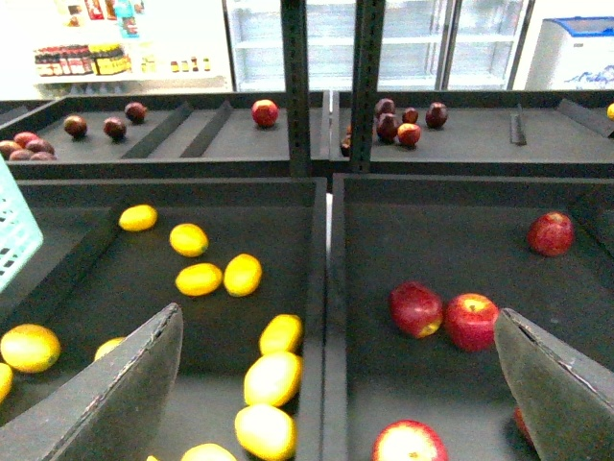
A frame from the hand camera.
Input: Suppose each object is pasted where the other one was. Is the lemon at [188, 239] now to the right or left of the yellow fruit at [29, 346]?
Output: left
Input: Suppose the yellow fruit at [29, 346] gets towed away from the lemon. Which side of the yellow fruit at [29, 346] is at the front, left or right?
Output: left
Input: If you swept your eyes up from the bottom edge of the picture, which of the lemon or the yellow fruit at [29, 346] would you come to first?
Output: the yellow fruit
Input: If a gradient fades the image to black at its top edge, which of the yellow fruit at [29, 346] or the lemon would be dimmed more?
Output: the lemon
